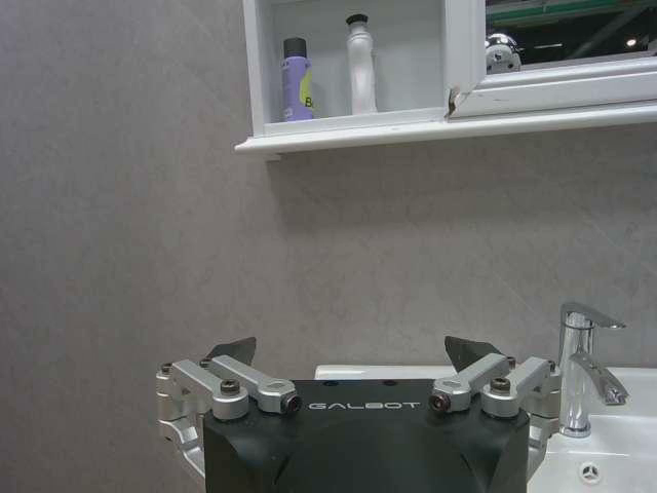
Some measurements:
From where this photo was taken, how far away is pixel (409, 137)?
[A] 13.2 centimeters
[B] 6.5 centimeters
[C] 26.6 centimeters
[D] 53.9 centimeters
D
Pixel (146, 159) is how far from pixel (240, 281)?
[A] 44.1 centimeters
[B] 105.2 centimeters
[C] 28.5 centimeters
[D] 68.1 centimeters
C
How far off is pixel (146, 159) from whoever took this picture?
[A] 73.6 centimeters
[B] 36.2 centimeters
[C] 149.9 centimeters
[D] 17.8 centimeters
A
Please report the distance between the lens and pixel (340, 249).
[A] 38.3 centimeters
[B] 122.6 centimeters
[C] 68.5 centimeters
C
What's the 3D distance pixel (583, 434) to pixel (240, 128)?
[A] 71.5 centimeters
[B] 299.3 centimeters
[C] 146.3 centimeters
A
